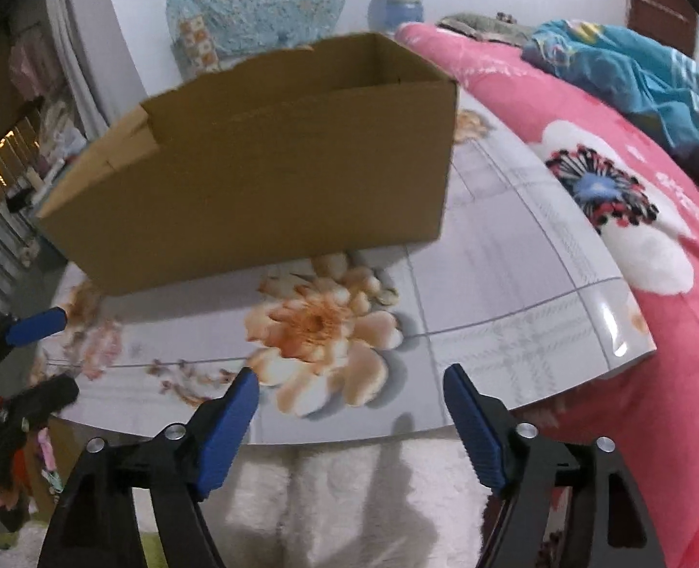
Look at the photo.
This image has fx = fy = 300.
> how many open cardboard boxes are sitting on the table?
just one
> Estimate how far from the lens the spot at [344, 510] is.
Approx. 4.6 inches
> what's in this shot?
A gripper's fingers in front of a table with a floral cover and an open brown box on it, next to a bed with pink flowered bedding.
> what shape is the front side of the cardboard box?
It's roughly rectangular.
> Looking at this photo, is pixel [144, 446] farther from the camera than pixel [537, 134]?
No
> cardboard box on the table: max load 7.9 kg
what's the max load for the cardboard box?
7.9 kg
